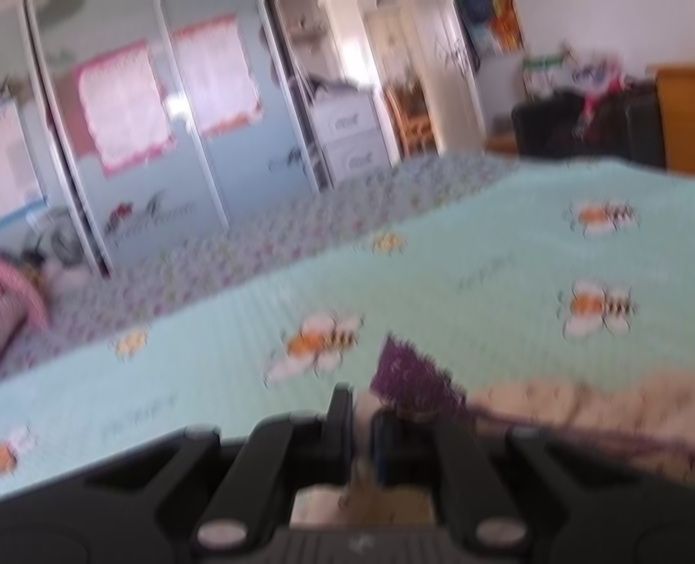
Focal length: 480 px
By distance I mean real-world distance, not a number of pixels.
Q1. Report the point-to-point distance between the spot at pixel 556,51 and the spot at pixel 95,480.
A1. The distance is about 2.67 m.

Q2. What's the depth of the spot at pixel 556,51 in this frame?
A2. Roughly 2.13 m.

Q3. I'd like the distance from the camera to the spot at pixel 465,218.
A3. It's about 0.98 m away.

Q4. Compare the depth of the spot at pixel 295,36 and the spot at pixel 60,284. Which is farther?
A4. That would be the spot at pixel 295,36.

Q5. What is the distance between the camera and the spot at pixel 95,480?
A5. 0.07 m, roughly.

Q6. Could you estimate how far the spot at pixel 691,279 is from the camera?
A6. 0.50 m.

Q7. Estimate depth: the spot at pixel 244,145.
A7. The camera is 2.37 m from the spot at pixel 244,145.

